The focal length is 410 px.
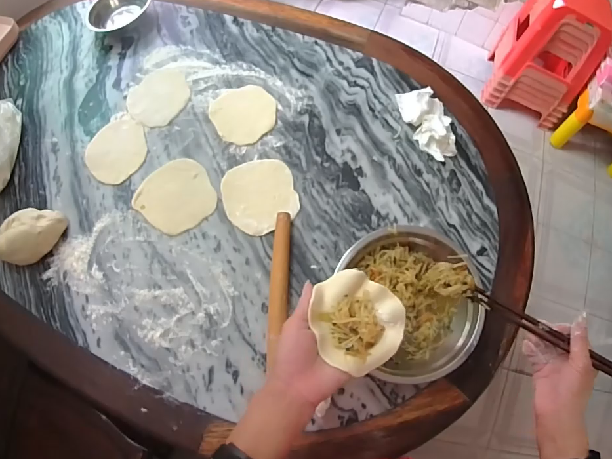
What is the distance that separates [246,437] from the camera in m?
0.354

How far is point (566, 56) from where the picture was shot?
1.284 metres

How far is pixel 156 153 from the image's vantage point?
643 millimetres

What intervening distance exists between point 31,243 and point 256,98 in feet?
1.507

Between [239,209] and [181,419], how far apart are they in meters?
0.325

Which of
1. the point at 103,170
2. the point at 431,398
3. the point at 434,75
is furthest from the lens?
the point at 434,75

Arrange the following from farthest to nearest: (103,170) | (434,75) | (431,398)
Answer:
1. (434,75)
2. (103,170)
3. (431,398)

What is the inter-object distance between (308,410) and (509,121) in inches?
72.26

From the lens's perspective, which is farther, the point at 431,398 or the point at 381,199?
the point at 381,199

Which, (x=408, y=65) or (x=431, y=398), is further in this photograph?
(x=408, y=65)

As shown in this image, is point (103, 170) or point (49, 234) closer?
point (49, 234)

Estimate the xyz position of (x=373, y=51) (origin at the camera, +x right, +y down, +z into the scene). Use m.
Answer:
(0.126, -0.348, 0.726)

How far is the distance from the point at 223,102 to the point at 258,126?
3.31 inches

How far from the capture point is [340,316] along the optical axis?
1.405ft

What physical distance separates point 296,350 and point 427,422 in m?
0.267

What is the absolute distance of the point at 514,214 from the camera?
625mm

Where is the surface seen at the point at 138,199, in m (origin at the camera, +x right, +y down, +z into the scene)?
(-0.272, -0.045, 0.613)

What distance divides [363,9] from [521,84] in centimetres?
90.4

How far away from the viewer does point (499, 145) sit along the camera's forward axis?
672 millimetres

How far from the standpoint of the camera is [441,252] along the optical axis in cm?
58.2

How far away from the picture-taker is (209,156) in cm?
63.8

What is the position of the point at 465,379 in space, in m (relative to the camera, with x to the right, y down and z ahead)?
(0.232, 0.227, 0.541)

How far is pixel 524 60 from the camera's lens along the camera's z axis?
4.492 ft
